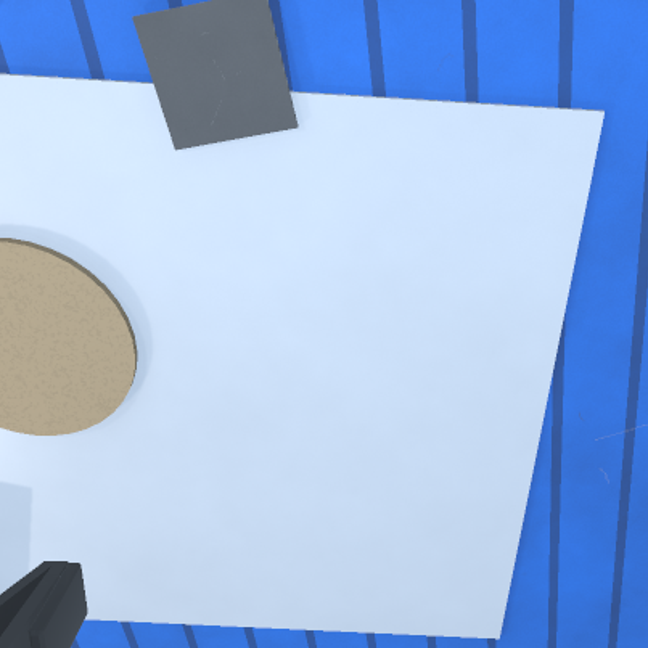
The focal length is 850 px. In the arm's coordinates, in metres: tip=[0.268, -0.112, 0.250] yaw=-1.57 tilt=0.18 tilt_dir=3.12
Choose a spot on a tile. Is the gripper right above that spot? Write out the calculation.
Tile: pixel (217, 71)
Where the gripper would land: (387, 128)
Offset right in the picture: about -0.061 m
Offset up in the picture: about 0.020 m
Picture right, in the arm's axes = (cos(yaw), sin(yaw)) = (cos(-1.57), sin(-1.57)) = (0.001, -1.000)
Picture up, in the arm's axes = (-sin(yaw), cos(yaw)) = (1.000, 0.001)
Move = offset right * picture right + offset up * picture up = -0.061 * (0.001, -1.000) + 0.020 * (1.000, 0.001) = (0.020, 0.061) m
Target = tip + move = (0.268, -0.112) + (0.020, 0.061) = (0.288, -0.051) m
Length of the move = sqrt(0.020^2 + 0.061^2) = 0.064 m
Lined up (within 0.02 m)? 0.064 >= 0.02, so no
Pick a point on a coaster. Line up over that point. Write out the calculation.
Coaster: pixel (20, 336)
Where the gripper would land: (387, 128)
Offset right in the picture: about -0.156 m
Offset up in the picture: about -0.093 m
Picture right, in the arm's axes = (cos(yaw), sin(yaw)) = (cos(-1.57), sin(-1.57)) = (0.001, -1.000)
Picture up, in the arm's axes = (-sin(yaw), cos(yaw)) = (1.000, 0.001)
Move = offset right * picture right + offset up * picture up = -0.156 * (0.001, -1.000) + (-0.093) * (1.000, 0.001) = (-0.093, 0.156) m
Target = tip + move = (0.268, -0.112) + (-0.093, 0.156) = (0.175, 0.044) m
Length of the move = sqrt((-0.093)^2 + 0.156^2) = 0.182 m
Already lined up (within 0.02 m)? 0.182 >= 0.02, so no
